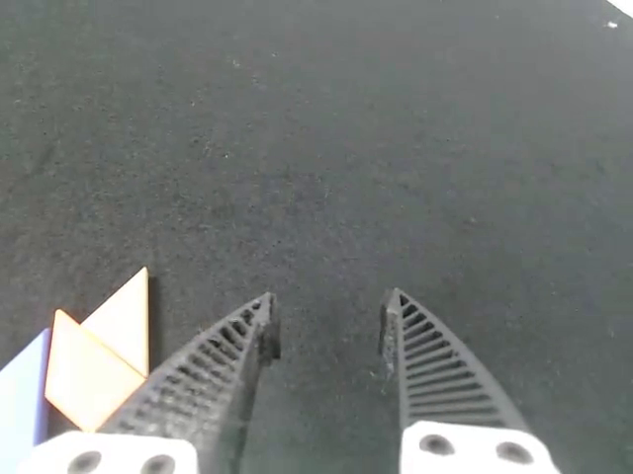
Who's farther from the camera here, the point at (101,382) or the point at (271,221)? point at (271,221)
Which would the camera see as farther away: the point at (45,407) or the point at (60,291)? point at (60,291)
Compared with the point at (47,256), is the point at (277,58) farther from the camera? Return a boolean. True
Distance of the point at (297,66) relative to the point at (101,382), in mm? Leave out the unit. 206
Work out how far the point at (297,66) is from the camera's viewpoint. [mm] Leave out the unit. 279
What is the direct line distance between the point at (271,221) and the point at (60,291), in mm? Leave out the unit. 96
